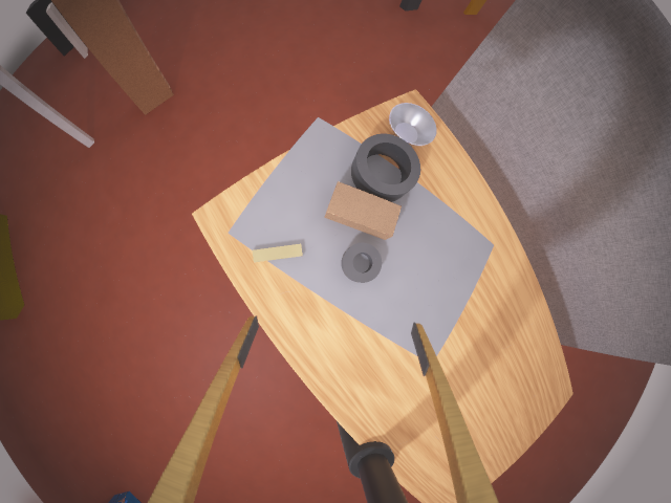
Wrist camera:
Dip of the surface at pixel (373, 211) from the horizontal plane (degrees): 0
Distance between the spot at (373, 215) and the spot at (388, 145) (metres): 0.130
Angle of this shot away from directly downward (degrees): 9
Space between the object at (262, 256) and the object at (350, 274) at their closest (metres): 0.063
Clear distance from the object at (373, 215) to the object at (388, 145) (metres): 0.006
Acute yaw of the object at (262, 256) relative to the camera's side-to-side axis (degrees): 8
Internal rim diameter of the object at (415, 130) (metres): 0.091
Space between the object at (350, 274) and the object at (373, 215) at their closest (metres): 0.020
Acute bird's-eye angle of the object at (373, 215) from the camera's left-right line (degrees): 19
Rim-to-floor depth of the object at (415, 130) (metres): 0.037
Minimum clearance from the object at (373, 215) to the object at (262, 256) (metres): 0.058
